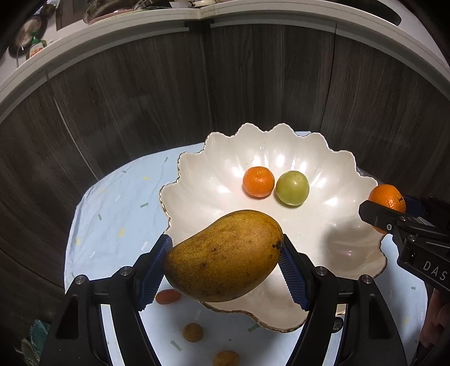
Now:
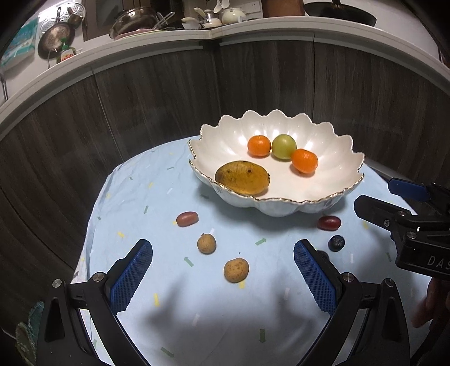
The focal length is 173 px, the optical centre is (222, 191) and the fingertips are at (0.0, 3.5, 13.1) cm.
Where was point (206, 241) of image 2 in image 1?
[192, 331]
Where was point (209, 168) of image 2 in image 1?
[190, 223]
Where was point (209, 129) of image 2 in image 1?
[191, 158]
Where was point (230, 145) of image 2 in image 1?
[220, 177]
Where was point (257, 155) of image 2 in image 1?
[256, 196]
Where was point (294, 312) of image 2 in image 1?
out of view
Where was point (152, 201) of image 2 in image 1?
[126, 259]
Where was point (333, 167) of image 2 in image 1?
[348, 218]
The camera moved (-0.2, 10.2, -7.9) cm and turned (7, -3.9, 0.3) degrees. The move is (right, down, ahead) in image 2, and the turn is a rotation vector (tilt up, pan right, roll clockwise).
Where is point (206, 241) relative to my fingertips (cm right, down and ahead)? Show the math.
Same point in image 1: (192, 331)
Lens distortion: too large to triangulate
Depth ≈ 19.1 cm
Right of the camera ≈ -1.8 cm
Down from the camera ≈ 5.7 cm
Offset = (right, down, depth) - fingertips = (-1.8, 5.7, 19.1) - (0.0, 3.5, 13.1) = (-1.8, 2.2, 6.0) cm
Between the fingers? no
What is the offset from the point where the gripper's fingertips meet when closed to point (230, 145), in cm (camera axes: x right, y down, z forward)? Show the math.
Same point in image 1: (220, 177)
Lens distortion: small
Corrected for the turn = (220, 177) rotated by (-7, 3.9, -0.3) degrees = (232, 198)
Disparity in y = 198 - 145 = 53 px
Pixels from centre = 198 - 191 = 7 px
Depth = (focal length * move down - pixels from centre * move ahead) / disparity = (173 * 10.2 - 7 * (-7.9)) / 53 = (1764.6 - (-55.3)) / 53 = 1819.9 / 53 = 34.3 cm
Right of the camera ≈ 1.5 cm
Down from the camera ≈ -9.3 cm
Offset = (right, down, depth) - fingertips = (1.5, -9.3, 34.3) - (0.0, 3.5, 13.1) = (1.5, -12.8, 21.2) cm
Between the fingers? no
